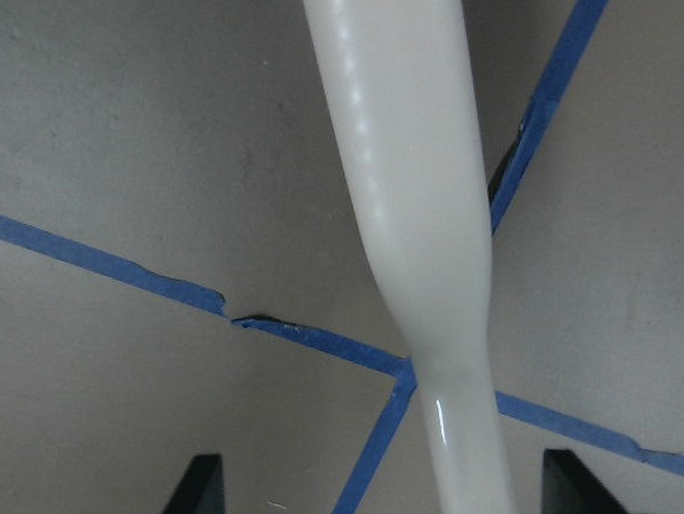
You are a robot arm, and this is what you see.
[request] What's the distance to the surface at (194, 431) from the camera position in centimeters? Leave out the unit.
[reply] 24.5
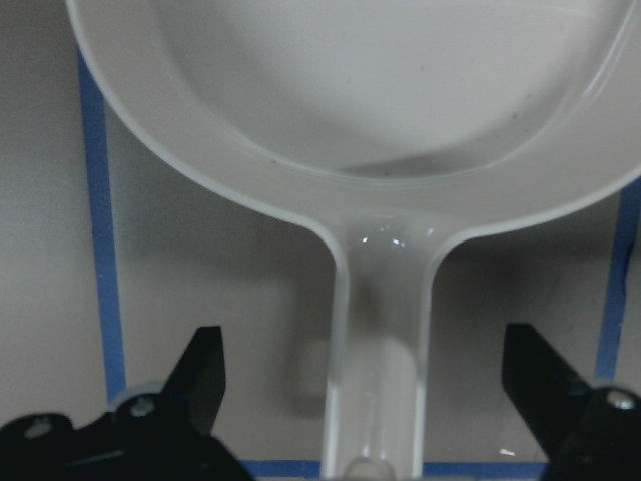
[request] What's the distance to the surface at (189, 75) from the camera position in centimeters? Leave out the unit.
[reply] 18.5
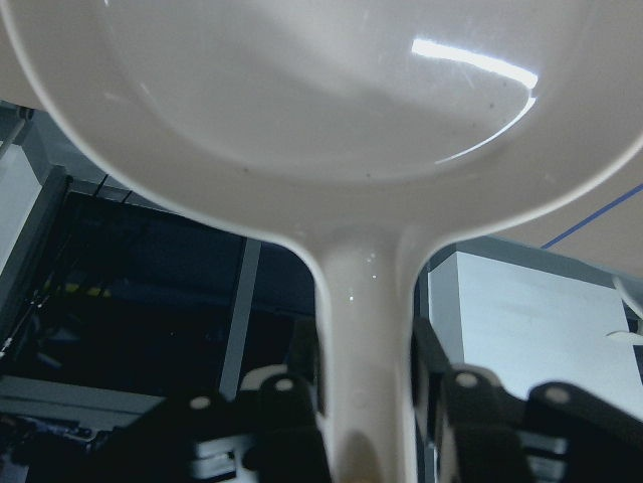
[request] What's the distance to the surface at (498, 418) from the camera position in centimeters? Leave out the unit.
[reply] 9.1
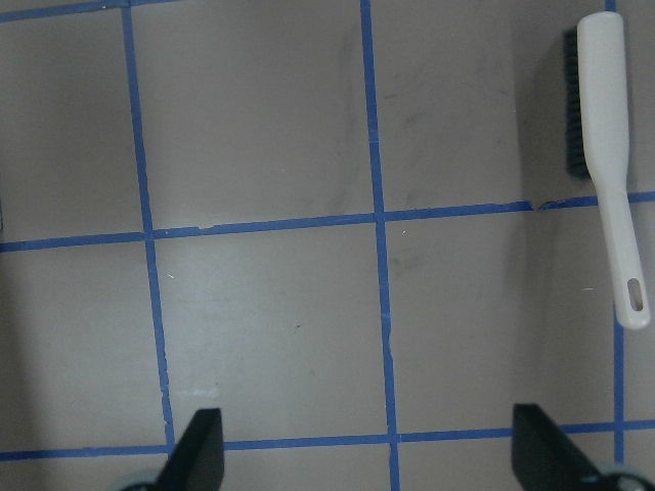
[request] What's the distance to the surface at (259, 470) from the camera position in centimeters? Leave out the unit.
[reply] 52.2
